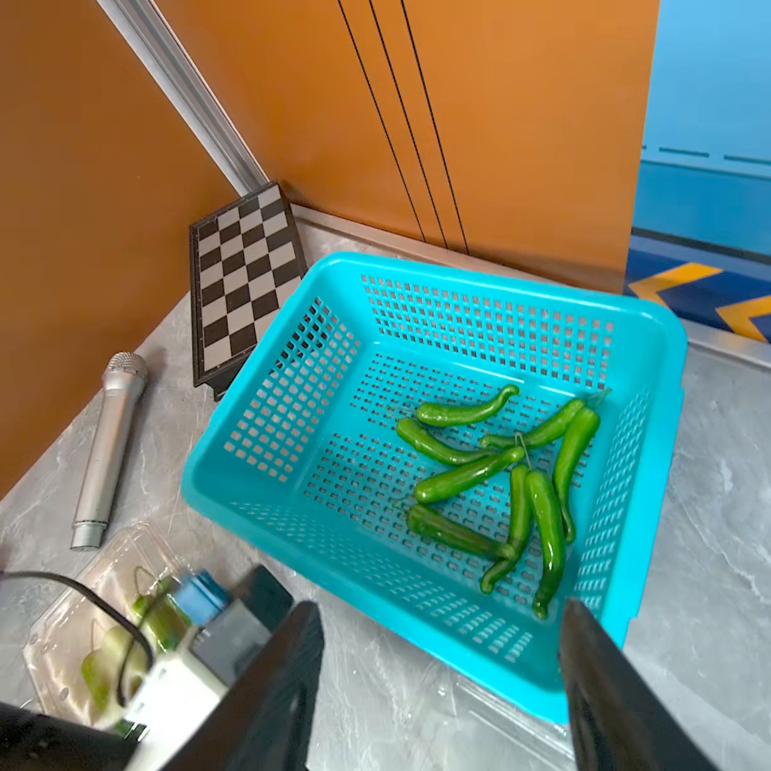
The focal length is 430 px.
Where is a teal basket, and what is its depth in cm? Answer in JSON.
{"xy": [389, 335], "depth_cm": 49.7}
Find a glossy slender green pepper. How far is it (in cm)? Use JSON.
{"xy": [538, 486], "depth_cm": 34.8}
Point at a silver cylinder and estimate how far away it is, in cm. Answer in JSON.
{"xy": [127, 367], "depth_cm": 55.8}
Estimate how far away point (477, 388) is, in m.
0.450
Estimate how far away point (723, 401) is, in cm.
37.9
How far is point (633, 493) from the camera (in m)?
0.265
